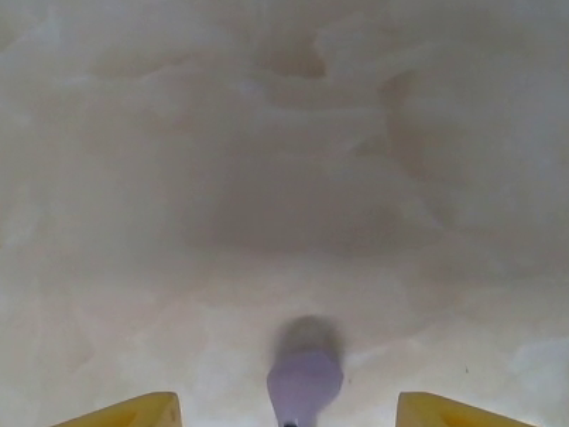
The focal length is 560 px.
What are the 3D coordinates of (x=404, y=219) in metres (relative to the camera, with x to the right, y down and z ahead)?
(0.025, 0.001, 0.118)

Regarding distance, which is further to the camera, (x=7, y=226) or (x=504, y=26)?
(x=7, y=226)

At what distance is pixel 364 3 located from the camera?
111 millimetres

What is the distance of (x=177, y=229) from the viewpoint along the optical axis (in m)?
0.12

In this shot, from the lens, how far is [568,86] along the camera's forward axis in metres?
0.11

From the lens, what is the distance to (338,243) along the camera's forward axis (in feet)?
0.40

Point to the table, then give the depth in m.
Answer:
(285, 77), 0.116 m

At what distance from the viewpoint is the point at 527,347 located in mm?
118

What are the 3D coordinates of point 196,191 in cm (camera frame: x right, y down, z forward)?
(-1.9, -0.5, 12.3)

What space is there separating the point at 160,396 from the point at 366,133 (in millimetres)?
65

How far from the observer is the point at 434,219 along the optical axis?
0.12m

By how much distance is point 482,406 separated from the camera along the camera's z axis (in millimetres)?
122

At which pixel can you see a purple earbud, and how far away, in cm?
[302,399], 11.6 cm

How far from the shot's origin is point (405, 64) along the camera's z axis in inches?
4.41

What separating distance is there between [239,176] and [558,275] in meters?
0.07

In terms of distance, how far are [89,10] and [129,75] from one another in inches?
0.64
